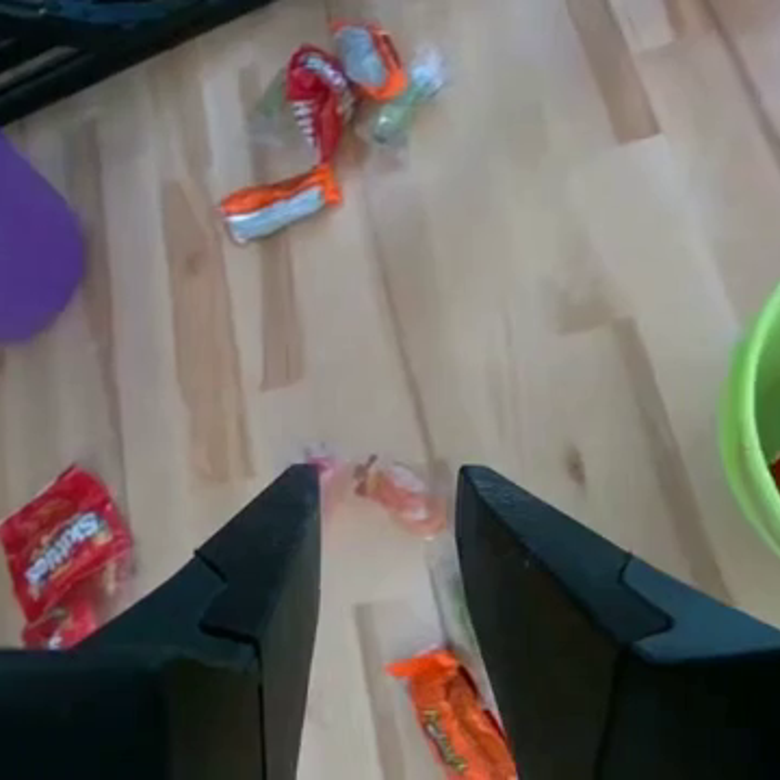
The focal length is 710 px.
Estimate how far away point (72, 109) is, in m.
0.536
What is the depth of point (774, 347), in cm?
26.7
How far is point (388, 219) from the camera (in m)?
0.419
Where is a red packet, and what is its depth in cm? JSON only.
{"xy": [66, 534], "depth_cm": 42.6}
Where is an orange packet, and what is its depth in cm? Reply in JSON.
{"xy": [469, 748], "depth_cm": 31.7}
